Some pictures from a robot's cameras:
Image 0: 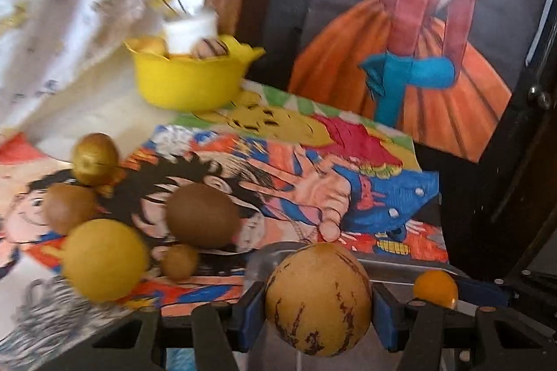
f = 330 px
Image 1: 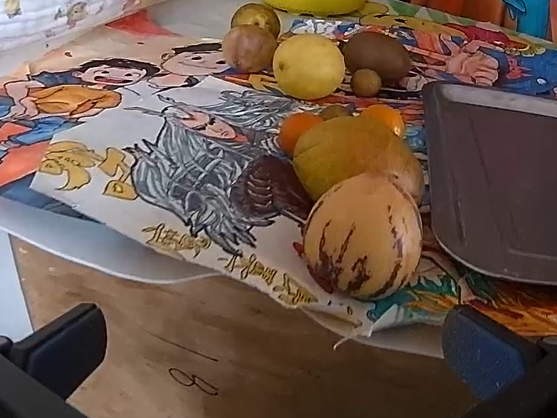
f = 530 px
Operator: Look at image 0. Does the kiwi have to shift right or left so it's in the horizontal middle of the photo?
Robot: right
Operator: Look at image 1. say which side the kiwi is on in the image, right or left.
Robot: right
